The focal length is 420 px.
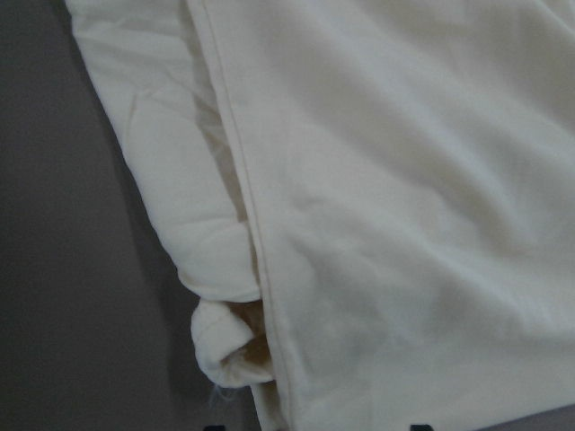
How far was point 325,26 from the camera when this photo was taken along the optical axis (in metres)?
0.168

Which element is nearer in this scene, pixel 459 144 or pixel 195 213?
pixel 195 213

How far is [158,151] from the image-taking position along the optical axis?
151 millimetres

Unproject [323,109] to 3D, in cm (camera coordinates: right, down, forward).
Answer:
(1.4, -4.3, 16.7)

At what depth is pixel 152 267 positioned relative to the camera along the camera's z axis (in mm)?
165

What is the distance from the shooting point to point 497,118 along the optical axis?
17.7 centimetres

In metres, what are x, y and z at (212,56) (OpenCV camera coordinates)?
(-0.028, -0.059, 0.153)

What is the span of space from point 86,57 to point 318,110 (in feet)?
0.291

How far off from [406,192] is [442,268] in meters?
0.034

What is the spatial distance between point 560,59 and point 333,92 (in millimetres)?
103

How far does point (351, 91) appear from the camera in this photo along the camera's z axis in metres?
0.167

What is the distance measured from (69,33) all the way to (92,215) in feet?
0.227

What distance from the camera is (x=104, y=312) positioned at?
162 mm

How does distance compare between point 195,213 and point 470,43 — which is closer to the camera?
point 195,213

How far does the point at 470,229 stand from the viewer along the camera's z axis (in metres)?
0.177

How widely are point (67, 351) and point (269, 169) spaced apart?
0.104 metres

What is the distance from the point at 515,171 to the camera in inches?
7.00

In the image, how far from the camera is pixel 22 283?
15.7cm

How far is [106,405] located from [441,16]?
20.8 cm

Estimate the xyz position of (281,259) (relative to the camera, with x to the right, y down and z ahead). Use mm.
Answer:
(-2, 15, 149)
